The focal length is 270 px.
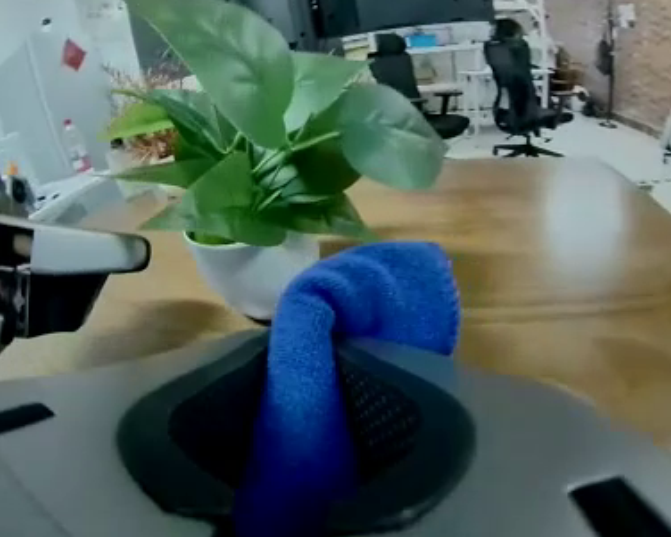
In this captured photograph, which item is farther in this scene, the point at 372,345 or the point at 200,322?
the point at 200,322

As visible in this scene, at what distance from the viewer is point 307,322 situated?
97 millimetres

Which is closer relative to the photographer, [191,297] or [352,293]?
[352,293]

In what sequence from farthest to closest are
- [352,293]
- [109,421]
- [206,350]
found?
[352,293]
[206,350]
[109,421]

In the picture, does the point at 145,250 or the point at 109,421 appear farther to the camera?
the point at 145,250

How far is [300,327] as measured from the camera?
0.312ft

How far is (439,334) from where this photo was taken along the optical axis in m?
0.116

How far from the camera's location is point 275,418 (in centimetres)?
8.5

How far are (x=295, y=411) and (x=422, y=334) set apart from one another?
0.196 ft

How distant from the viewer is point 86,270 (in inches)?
5.27

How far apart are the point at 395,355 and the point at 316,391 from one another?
0.027 m

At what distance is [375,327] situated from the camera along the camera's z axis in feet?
0.363

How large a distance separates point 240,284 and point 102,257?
3.71 inches

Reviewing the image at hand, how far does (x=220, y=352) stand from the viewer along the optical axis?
8.5 centimetres

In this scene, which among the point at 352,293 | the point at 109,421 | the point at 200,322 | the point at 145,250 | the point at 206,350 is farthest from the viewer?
the point at 200,322

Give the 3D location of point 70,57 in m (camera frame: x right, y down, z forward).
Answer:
(-1.355, -0.990, 0.704)

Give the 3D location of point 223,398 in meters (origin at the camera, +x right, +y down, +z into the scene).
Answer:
(-0.031, 0.039, 0.074)

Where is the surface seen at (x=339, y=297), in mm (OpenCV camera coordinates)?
(2, 11, 104)

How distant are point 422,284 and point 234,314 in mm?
161

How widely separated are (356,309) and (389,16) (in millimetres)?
673

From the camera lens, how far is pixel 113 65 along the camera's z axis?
1.191 metres

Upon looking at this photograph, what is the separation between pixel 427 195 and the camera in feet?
1.061

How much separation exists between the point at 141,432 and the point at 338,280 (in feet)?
0.254
